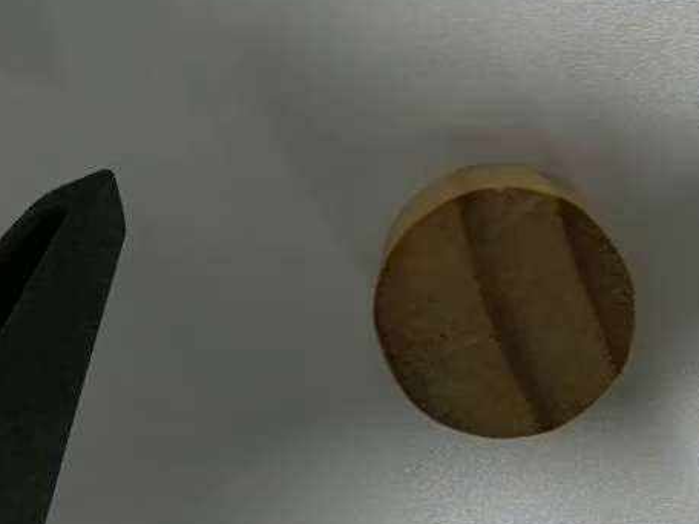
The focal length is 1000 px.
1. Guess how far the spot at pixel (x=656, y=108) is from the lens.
0.142 meters.
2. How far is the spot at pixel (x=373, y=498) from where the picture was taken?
0.157 meters.
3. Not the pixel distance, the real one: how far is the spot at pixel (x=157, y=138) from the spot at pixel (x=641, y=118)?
0.071 meters.
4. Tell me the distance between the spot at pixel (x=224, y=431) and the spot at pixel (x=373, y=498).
0.026 meters.
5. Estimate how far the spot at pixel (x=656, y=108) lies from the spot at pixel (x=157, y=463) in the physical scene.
0.094 meters.
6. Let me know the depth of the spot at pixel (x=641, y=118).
0.142 meters.
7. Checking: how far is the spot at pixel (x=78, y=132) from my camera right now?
0.150 meters.
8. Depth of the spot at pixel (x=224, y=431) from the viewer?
0.158 meters.
